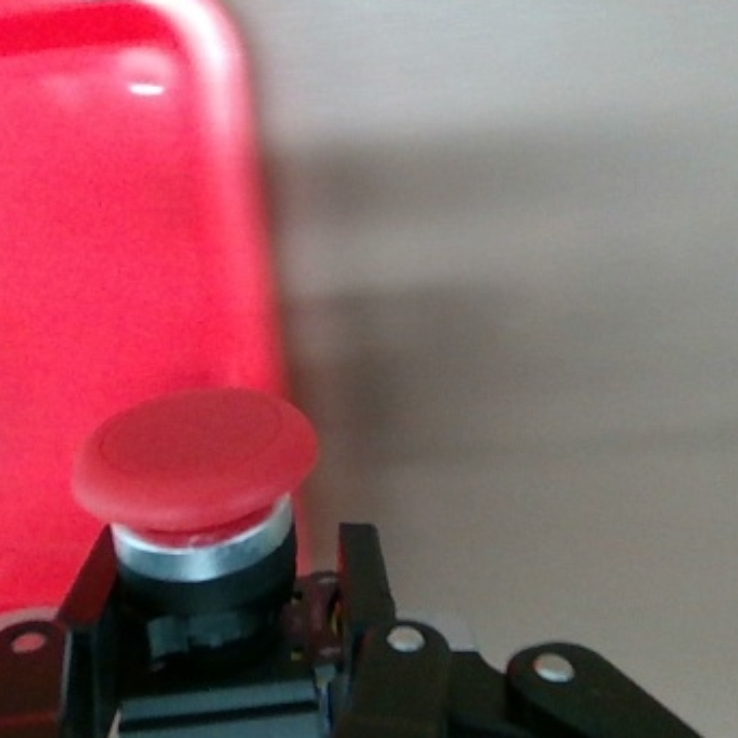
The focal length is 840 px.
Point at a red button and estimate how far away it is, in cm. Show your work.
Pixel: (199, 460)
Edges: (75, 469), (316, 452)
Apparent size = sqrt((316 - 75)^2 + (469 - 452)^2) = 242 px
True size ≈ 3.7 cm
Depth = focal length * true size / apparent size = 840 * 3.7 / 242 = 12.8 cm
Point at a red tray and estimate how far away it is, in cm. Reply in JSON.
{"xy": [11, 154], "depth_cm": 30.3}
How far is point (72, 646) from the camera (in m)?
0.118
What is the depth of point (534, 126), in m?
0.284
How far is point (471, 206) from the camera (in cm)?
29.2
